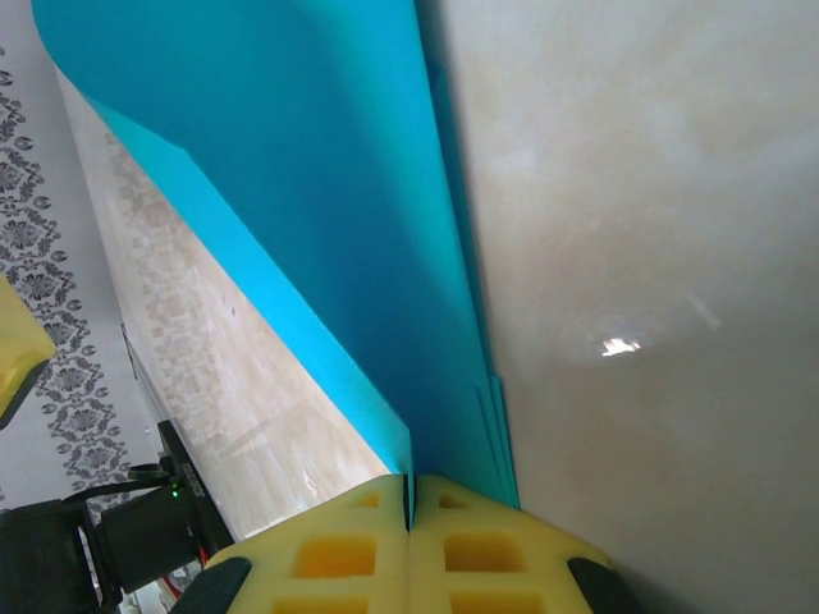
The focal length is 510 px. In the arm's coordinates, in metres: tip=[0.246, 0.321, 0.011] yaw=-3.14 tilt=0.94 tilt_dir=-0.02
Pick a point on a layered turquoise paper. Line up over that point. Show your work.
Layered turquoise paper: pixel (296, 192)
Where the gripper would land: (434, 490)
Error right in the image ≈ -0.020 m
Error up in the image ≈ 0.055 m
Image right, in the arm's axes = (cos(yaw), sin(yaw)) = (cos(-3.14), sin(-3.14)) = (-1.000, -0.002)
Image up, in the arm's axes = (-sin(yaw), cos(yaw)) = (0.002, -1.000)
Move = error right · image right + error up · image up = -0.020 · (-1.000, -0.002) + 0.055 · (0.002, -1.000) = (0.020, -0.055) m
Target = tip + move = (0.246, 0.321) + (0.020, -0.055) = (0.266, 0.266) m
Distance to move = √(0.020² + (-0.055)²) = 0.059 m
Lined up before the move (within 0.02 m)? 0.059 ≥ 0.02, so no
